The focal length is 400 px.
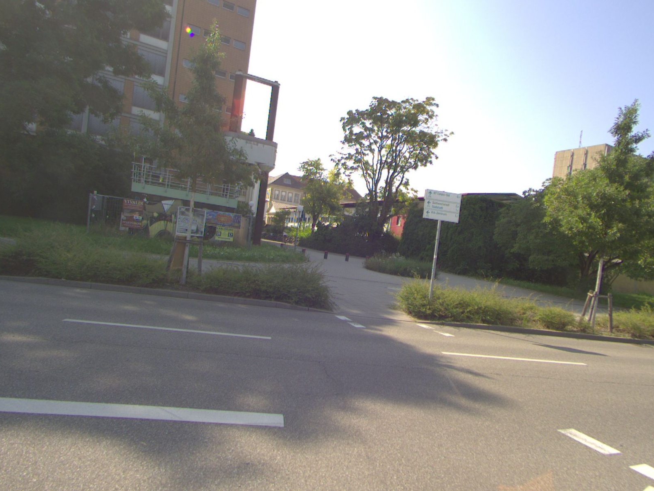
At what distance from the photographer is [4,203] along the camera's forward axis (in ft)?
87.1

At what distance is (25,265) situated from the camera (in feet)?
30.0

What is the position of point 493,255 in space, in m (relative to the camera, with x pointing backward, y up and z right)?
(-29.62, -0.73, 12.49)

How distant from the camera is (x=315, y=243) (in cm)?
4665

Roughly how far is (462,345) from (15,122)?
19.7 m

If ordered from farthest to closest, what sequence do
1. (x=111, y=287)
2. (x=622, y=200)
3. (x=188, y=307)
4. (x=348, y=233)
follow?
(x=348, y=233), (x=622, y=200), (x=111, y=287), (x=188, y=307)

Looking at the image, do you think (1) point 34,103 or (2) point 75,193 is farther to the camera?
(2) point 75,193

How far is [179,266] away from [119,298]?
2142mm

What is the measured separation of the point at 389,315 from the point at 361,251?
1304 inches

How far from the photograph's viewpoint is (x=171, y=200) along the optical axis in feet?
64.1

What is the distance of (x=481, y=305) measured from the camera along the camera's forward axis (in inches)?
423

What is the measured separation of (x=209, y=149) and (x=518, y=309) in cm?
910

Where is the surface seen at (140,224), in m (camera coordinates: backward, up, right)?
(-18.33, 0.89, -8.23)

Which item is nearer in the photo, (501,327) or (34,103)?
(501,327)

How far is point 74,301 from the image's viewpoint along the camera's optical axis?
746 cm

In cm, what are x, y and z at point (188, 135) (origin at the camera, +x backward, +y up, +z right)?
(-935, 239, -313)

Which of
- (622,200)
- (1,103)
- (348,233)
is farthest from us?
(348,233)

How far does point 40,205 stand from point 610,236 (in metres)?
31.8

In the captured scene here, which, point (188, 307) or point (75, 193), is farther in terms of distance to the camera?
point (75, 193)

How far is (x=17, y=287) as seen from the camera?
8.18 m

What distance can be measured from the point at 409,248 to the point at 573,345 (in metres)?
26.7

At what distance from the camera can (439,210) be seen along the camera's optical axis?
10.8 metres

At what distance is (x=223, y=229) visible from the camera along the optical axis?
64.1 feet
